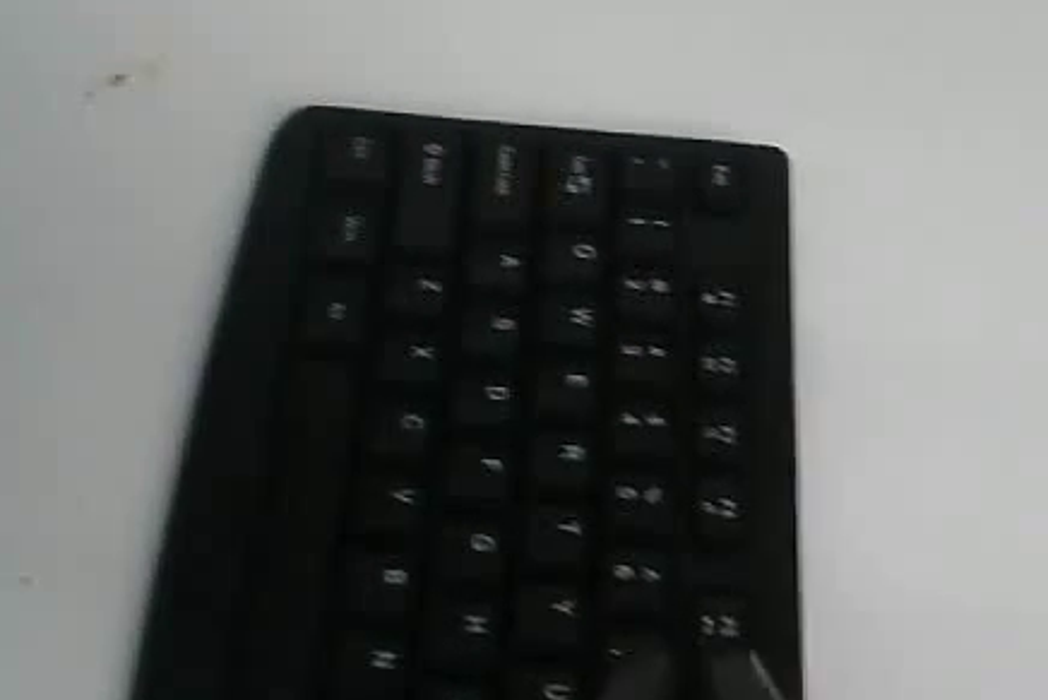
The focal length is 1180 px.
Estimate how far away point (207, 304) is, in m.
0.308
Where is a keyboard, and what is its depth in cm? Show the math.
Location: (489, 460)
Edges: (155, 583), (798, 668)
Size in pixels = sqrt((798 - 155)^2 + (668 - 583)^2) = 649 px
Physical size ≈ 14.5 cm
Depth = focal length * physical size / size in pixels = 1180 * 14.5 / 649 = 26.4 cm
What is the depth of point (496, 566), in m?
0.267
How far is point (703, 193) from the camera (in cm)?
31.4
